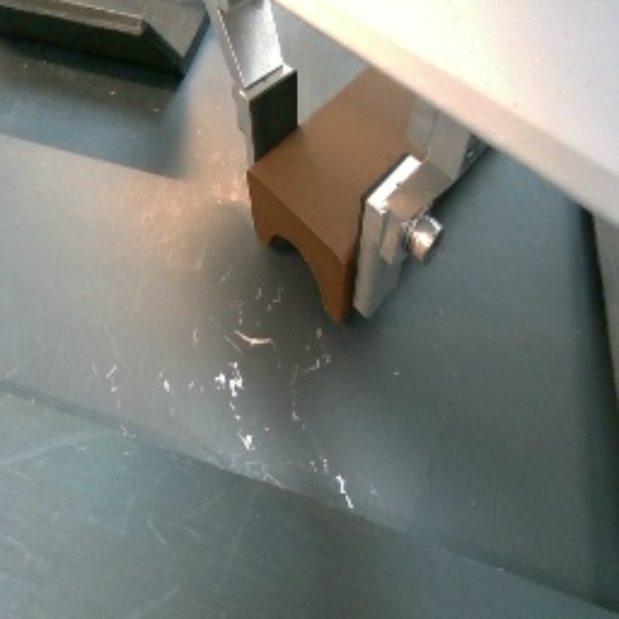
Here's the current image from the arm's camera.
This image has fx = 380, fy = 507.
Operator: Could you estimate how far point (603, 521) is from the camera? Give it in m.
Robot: ~0.124 m
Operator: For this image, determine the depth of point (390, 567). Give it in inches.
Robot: ~4.0 in
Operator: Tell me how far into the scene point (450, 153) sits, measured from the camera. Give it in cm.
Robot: ~9.8 cm
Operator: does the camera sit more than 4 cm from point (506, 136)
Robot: Yes
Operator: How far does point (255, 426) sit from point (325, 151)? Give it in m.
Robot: ~0.080 m
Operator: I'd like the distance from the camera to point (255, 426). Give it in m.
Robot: ~0.135 m
